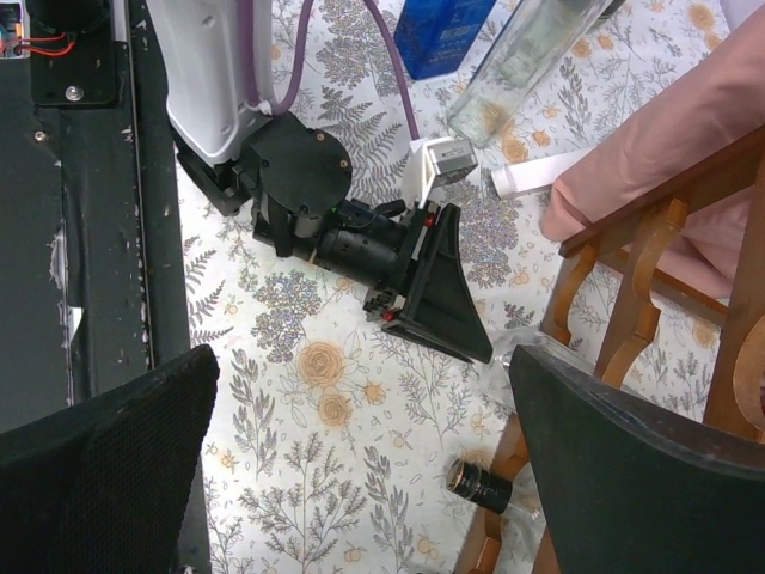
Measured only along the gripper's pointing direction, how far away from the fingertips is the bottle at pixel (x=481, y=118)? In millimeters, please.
385 millimeters
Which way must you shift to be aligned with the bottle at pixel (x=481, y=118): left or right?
right
